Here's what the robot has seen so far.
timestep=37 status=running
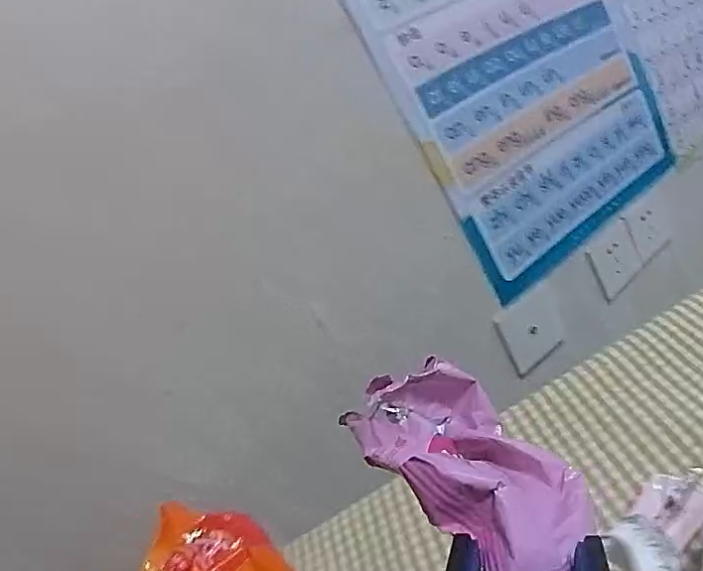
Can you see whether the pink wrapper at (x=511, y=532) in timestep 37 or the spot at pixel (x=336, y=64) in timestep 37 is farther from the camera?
The spot at pixel (x=336, y=64) in timestep 37.

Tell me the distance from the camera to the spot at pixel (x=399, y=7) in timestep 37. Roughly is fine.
25in.

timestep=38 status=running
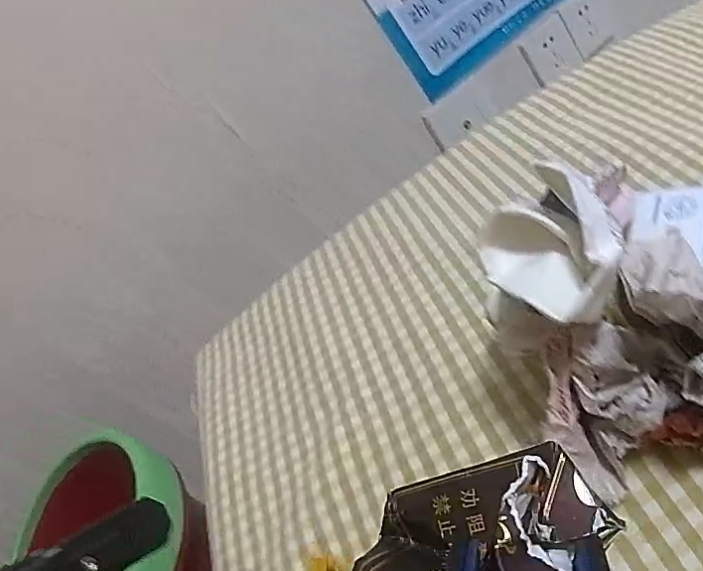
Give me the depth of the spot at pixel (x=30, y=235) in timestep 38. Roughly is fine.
21in.

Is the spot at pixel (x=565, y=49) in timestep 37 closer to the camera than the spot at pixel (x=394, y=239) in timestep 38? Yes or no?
No.

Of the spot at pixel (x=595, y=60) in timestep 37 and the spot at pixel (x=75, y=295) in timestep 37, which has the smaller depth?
The spot at pixel (x=75, y=295) in timestep 37.

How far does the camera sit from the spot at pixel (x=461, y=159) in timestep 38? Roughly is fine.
17in.

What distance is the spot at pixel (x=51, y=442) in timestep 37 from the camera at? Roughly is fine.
21in.

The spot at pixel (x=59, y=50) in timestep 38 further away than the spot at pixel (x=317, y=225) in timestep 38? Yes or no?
No.

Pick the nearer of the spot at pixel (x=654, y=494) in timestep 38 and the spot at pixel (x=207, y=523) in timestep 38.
The spot at pixel (x=654, y=494) in timestep 38.

